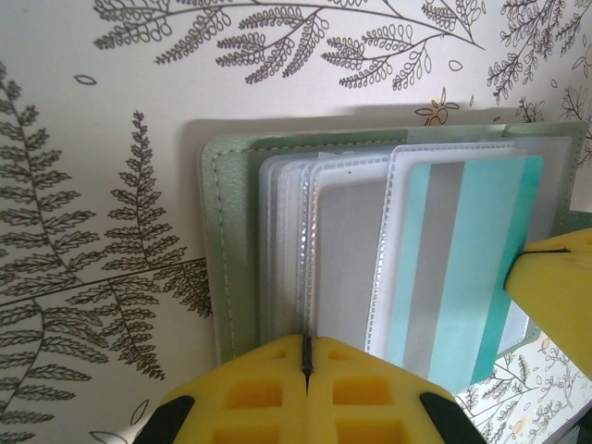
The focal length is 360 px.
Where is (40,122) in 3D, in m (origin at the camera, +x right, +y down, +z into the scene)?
(-0.046, -0.018, 0.063)

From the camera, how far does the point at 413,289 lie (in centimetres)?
10.4

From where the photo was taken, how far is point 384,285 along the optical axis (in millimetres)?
98

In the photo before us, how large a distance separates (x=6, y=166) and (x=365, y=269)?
0.257 ft

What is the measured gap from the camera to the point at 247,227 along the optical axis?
0.283ft

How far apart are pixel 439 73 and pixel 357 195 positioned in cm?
5.4

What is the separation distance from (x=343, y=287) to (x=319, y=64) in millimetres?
56

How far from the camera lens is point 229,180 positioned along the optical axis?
3.20 inches

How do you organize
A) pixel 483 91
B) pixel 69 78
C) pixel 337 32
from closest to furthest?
pixel 69 78
pixel 337 32
pixel 483 91

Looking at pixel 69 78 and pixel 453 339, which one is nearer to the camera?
pixel 69 78

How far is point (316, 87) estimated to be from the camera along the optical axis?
0.292 ft

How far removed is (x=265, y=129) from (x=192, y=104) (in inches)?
0.69

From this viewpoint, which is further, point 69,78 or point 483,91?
point 483,91

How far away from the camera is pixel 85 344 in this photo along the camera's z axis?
7.6 centimetres

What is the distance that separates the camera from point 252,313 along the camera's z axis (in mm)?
93

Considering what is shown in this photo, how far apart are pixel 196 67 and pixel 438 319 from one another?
0.327 feet

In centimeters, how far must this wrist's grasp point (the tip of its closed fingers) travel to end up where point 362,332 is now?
1.7

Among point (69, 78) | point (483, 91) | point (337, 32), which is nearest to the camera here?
point (69, 78)

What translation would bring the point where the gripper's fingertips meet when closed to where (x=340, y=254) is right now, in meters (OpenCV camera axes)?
(0.008, -0.026, -0.005)

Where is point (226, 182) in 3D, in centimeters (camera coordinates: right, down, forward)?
(-1.6, -0.9, 8.1)

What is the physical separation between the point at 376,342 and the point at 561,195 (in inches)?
4.55

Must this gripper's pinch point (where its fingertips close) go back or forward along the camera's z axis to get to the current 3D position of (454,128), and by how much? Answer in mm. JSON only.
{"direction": "forward", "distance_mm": 21}

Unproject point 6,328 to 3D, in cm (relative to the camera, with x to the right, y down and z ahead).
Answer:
(-5.6, 2.0, 6.8)

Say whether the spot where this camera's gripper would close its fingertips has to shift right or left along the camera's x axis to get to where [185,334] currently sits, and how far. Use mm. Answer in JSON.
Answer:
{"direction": "left", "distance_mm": 30}

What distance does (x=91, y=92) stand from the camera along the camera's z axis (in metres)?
0.066

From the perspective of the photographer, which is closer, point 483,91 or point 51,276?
point 51,276

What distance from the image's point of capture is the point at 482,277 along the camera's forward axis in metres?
0.118
